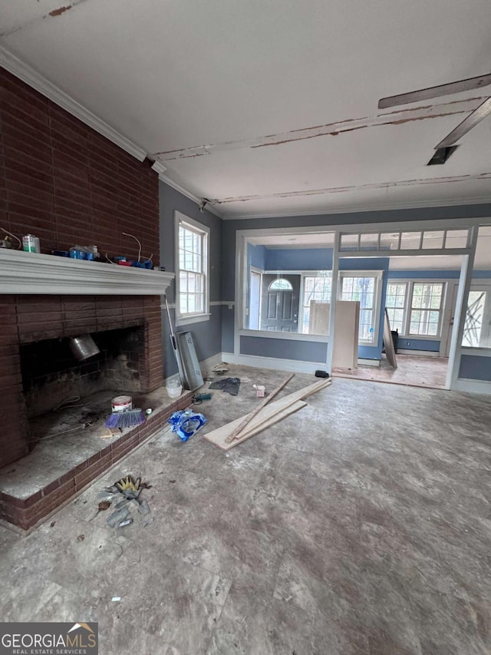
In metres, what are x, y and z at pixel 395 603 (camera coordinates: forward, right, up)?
(1.25, 0.73, -1.34)

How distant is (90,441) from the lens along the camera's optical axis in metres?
2.13

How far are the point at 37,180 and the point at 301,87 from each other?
1.99 meters

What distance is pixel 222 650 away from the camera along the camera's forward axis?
107cm

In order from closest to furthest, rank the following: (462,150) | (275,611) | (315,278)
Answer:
(275,611), (462,150), (315,278)

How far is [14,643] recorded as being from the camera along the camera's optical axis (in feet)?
3.55

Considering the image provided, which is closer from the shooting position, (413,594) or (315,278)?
(413,594)

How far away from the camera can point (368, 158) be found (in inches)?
106

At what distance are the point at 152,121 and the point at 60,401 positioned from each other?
2.80 meters

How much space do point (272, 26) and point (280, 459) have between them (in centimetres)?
295

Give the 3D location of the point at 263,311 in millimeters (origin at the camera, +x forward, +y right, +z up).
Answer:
(5559, 387, 346)

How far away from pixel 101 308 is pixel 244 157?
2.12 m

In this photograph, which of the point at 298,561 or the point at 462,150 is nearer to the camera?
the point at 298,561

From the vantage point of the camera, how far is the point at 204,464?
2.21 m

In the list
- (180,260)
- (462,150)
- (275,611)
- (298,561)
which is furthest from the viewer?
(180,260)

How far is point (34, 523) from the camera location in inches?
62.6

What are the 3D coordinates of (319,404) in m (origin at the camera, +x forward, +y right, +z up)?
(3.46, 0.99, -1.03)

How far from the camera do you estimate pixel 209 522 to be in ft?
5.45

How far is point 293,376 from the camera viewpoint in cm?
451

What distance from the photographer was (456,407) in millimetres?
3451

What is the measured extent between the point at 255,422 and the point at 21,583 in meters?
2.02

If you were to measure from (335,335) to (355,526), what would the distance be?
163 inches

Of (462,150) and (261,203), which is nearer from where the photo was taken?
(462,150)
